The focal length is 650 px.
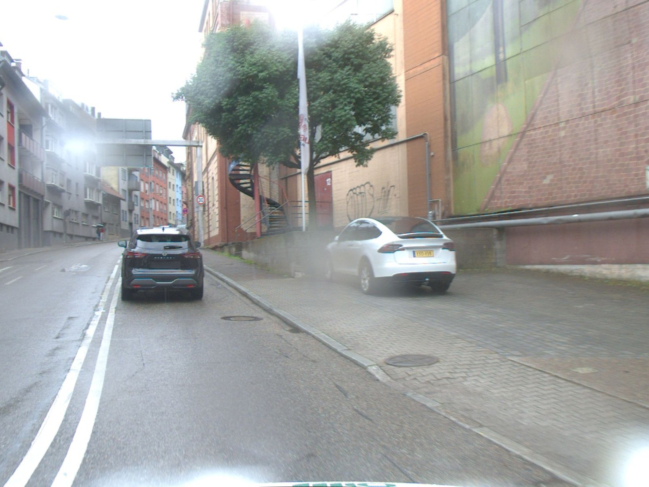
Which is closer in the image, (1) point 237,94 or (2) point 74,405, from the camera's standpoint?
(2) point 74,405

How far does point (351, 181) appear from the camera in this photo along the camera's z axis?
29815mm

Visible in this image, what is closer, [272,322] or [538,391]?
[538,391]

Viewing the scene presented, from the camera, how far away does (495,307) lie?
13090 millimetres

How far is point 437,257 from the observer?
553 inches

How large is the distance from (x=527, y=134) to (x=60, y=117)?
164 feet

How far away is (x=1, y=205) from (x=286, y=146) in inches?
1146

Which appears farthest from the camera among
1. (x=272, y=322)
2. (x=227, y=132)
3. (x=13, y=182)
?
(x=13, y=182)

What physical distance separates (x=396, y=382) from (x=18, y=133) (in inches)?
1666

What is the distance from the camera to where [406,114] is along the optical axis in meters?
25.9

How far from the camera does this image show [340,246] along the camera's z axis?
16.9m

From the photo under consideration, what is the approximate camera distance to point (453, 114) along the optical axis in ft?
77.7

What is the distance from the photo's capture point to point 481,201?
885 inches

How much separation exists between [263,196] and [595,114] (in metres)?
21.6

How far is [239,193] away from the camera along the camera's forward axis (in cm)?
3632

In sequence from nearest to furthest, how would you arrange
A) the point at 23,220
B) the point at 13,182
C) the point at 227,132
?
the point at 227,132 < the point at 13,182 < the point at 23,220

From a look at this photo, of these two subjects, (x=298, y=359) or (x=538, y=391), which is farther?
(x=298, y=359)

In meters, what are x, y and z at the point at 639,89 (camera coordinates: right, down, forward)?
(8.07, -3.77, 16.95)

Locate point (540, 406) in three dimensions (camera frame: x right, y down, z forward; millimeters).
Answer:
(2093, 1502, 6413)

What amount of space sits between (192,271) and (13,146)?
36538 millimetres

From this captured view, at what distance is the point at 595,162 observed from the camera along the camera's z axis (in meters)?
18.2

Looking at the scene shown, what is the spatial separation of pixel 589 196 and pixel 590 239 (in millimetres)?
1194

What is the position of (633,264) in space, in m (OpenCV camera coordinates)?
(7.88, 0.50, 16.88)
